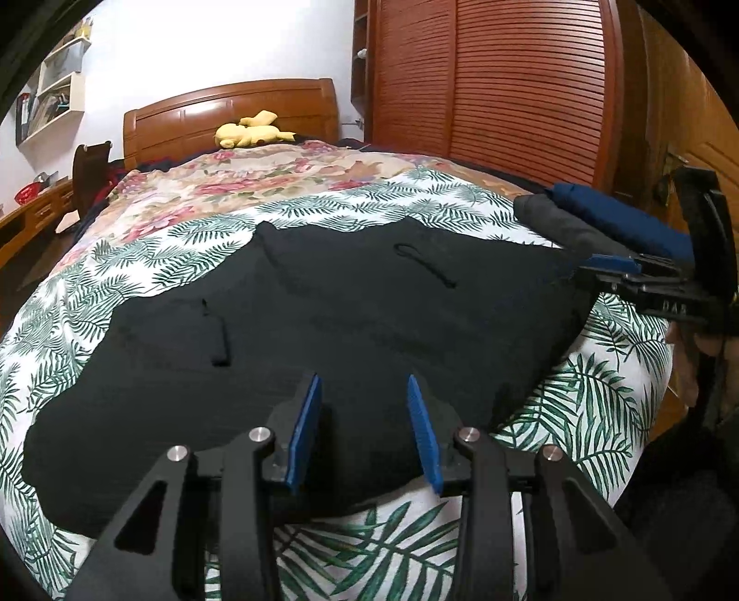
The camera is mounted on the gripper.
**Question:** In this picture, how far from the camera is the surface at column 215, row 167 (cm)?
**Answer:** Roughly 114.4 cm.

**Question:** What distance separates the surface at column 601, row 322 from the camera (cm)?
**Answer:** Roughly 25.1 cm.

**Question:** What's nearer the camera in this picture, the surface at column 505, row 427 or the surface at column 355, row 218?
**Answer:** The surface at column 505, row 427.

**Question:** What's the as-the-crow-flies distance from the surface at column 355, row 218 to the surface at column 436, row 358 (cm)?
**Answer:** Roughly 37.8 cm.

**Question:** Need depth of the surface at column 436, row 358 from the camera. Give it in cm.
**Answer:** Roughly 18.3 cm.

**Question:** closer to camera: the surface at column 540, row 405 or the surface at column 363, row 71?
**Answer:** The surface at column 540, row 405.

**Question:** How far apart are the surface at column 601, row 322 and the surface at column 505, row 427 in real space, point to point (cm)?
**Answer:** Roughly 21.3 cm.

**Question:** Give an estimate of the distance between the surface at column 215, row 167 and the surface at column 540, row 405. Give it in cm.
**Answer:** Roughly 152.5 cm.

